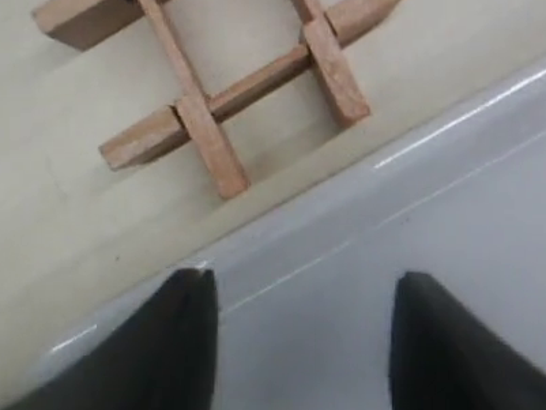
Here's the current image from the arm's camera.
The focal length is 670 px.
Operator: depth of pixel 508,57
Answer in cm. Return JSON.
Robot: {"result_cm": 16.3}
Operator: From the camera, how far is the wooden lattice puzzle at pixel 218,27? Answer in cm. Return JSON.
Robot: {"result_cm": 16.6}
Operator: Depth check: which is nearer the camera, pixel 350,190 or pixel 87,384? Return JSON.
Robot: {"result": "pixel 87,384"}
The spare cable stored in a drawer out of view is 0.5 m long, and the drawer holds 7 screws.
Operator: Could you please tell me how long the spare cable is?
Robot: The spare cable is 0.5 m long.
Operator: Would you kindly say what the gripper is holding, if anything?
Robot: The gripper is not holding anything; its dark fingers are apart with nothing between them.
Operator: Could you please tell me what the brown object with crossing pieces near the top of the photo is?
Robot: It is a lattice made of crossed wooden bars.
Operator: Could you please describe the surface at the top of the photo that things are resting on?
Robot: A smooth, pale cream surface.
